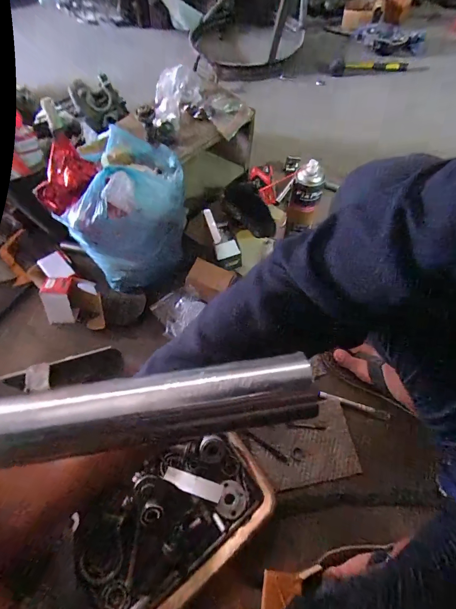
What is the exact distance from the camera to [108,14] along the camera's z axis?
1333 mm

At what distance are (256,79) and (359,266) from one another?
1229 mm

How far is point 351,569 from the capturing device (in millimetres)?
476

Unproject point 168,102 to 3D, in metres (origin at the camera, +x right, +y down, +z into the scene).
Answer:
(-0.134, -0.454, 0.710)

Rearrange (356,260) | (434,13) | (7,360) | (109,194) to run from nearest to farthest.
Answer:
(356,260) < (109,194) < (7,360) < (434,13)

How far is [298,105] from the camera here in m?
1.312

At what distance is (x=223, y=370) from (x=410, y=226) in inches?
6.65

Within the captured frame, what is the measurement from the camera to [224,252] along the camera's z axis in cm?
71.0

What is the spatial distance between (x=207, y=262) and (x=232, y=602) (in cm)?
59.6

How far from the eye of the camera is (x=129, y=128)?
67.2cm

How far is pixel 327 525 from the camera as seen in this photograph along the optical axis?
54.5cm

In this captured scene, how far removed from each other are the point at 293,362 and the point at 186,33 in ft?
5.613

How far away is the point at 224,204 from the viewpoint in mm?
706

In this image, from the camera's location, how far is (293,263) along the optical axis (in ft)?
0.817

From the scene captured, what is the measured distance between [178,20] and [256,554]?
178.3cm

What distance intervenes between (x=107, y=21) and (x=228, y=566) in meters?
1.932

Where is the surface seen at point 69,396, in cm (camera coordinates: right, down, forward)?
(-5.9, 3.4, 11.8)

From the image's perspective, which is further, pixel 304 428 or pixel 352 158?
pixel 352 158

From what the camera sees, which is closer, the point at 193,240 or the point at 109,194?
the point at 109,194

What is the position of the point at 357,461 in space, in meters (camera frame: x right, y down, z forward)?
(0.235, 0.285, 0.572)

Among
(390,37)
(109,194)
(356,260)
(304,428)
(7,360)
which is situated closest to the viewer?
(356,260)

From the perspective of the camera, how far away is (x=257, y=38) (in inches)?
54.61

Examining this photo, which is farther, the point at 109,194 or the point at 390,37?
the point at 390,37
